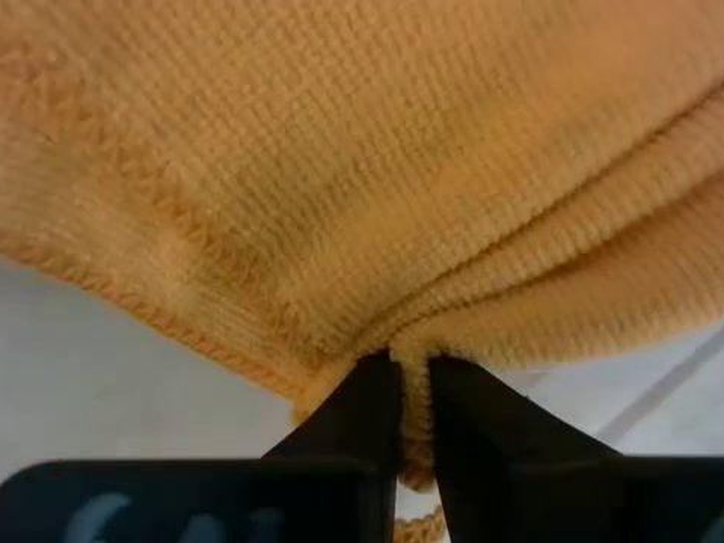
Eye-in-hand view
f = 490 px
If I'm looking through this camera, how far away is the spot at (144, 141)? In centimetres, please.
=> about 7.8 centimetres
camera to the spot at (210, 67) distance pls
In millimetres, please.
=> about 75 millimetres
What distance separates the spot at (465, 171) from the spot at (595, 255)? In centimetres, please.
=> about 3.6 centimetres
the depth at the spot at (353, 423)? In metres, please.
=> about 0.067 metres
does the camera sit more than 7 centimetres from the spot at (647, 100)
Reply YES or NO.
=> YES
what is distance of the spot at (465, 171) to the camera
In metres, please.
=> about 0.094 metres
